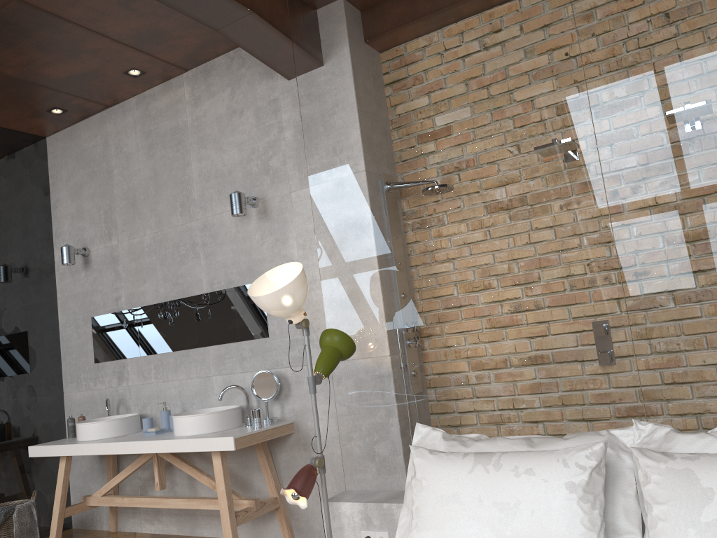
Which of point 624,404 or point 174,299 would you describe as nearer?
point 624,404

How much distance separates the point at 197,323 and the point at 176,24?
2017mm

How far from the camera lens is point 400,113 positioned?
296 centimetres

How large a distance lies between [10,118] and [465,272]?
4.20 meters

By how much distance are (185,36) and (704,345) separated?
3.56 meters

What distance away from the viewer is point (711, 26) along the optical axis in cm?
230

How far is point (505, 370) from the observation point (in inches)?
104

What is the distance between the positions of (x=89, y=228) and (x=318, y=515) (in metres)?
3.03

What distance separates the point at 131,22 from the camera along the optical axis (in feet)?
12.8

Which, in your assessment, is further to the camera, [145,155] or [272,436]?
[145,155]

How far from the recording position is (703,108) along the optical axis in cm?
230

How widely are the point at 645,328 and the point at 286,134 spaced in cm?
261

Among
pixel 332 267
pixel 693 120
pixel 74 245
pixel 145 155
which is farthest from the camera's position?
pixel 74 245

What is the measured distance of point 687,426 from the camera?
2289mm

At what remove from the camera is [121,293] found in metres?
4.92

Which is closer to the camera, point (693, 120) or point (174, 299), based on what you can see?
point (693, 120)

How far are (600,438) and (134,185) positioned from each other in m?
3.96

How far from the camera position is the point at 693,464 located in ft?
6.03

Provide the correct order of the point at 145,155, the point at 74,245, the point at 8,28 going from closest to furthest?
the point at 8,28
the point at 145,155
the point at 74,245

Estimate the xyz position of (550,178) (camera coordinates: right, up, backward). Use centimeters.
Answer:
(80, 38, -258)

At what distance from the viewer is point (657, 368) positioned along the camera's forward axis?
2347 millimetres

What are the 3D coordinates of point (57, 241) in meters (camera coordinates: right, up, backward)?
(-2.61, 0.24, -5.39)

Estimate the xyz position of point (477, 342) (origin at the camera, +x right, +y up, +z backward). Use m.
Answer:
(0.52, -0.32, -2.72)
